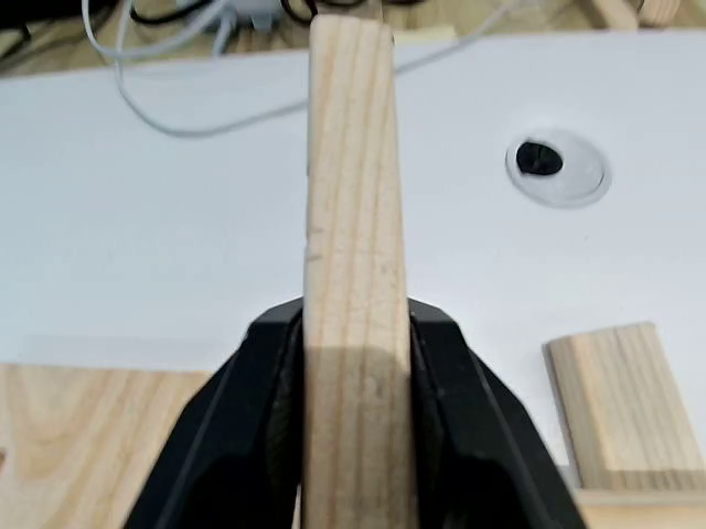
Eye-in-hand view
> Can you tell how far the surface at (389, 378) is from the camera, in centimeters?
It's 6.9 cm away.
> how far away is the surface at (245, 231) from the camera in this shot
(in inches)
Depth: 7.5 in.
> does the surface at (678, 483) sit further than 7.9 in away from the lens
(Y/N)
N.
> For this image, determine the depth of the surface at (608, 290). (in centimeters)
Depth: 16.5 cm.
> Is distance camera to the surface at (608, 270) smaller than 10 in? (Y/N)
Y.
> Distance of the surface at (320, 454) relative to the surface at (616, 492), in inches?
It's about 4.4 in.
